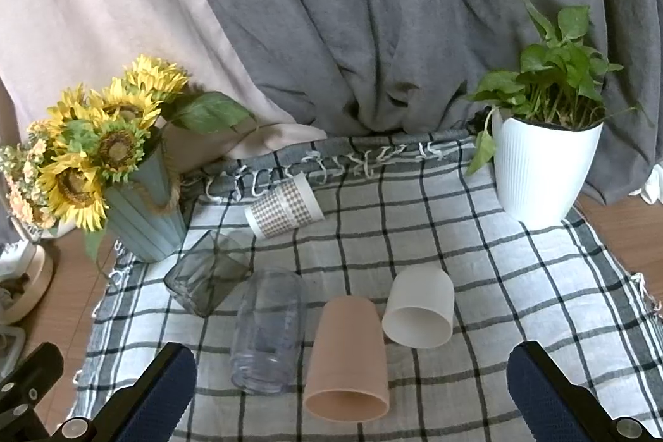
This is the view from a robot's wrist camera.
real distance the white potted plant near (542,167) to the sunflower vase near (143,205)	49.1 centimetres
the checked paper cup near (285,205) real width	5.8 centimetres
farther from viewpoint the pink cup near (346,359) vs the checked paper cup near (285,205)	The checked paper cup
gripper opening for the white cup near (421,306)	6.3 centimetres
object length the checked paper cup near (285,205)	9.4 centimetres
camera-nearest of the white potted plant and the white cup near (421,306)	The white cup
